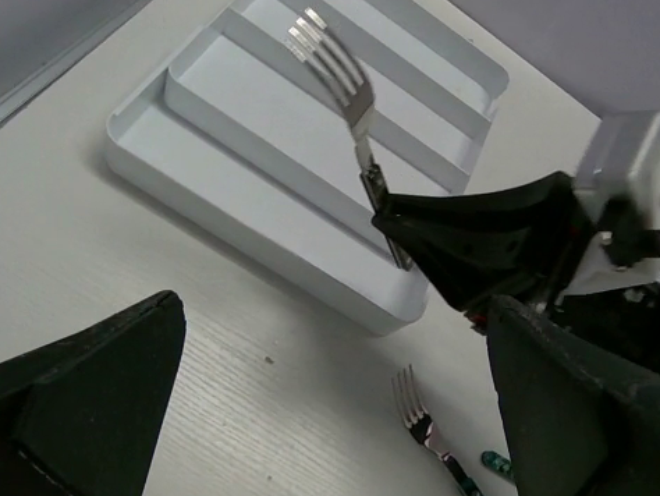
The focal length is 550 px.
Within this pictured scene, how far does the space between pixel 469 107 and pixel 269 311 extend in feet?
0.97

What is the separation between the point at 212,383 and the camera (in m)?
0.38

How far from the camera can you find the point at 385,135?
0.51 meters

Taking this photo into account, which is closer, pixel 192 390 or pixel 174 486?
pixel 174 486

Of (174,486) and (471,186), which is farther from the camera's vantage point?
(471,186)

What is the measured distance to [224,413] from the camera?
380mm

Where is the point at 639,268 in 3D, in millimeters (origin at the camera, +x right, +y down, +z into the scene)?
(130, 9, 223)

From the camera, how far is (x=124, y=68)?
45.3cm

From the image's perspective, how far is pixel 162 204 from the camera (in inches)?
16.59

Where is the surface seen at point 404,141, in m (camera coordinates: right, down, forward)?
(0.070, -0.100, 0.511)

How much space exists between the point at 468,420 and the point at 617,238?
11.10 inches

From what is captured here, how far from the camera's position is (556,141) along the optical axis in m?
0.63

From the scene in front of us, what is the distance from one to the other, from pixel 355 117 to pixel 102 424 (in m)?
0.19

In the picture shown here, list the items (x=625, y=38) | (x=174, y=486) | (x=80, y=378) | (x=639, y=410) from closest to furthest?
(x=639, y=410) < (x=80, y=378) < (x=174, y=486) < (x=625, y=38)

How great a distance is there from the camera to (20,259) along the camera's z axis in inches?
14.56

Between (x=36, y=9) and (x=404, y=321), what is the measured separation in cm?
37.2

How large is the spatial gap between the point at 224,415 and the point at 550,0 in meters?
0.56

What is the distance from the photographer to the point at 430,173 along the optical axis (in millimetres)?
523

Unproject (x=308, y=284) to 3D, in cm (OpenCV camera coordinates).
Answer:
(-1.6, 2.9, 42.9)

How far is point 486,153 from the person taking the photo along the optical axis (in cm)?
57.6

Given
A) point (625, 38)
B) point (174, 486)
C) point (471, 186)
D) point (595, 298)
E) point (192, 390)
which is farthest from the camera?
point (625, 38)

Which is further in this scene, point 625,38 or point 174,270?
point 625,38

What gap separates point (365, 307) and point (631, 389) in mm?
341
